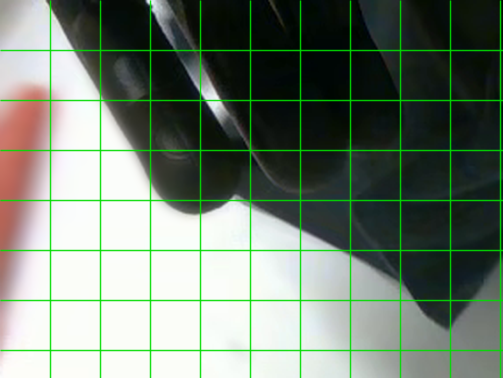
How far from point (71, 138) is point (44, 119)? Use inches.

1.8

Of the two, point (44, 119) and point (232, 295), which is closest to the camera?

point (232, 295)

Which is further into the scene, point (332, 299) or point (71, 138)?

point (71, 138)

